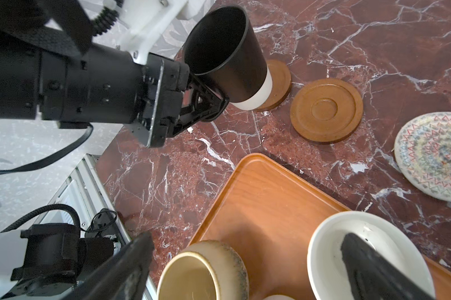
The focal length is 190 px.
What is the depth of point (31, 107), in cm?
11.1
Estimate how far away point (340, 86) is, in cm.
31.4
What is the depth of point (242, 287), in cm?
22.2
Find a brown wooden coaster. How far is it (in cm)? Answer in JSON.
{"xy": [280, 74], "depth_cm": 37.4}
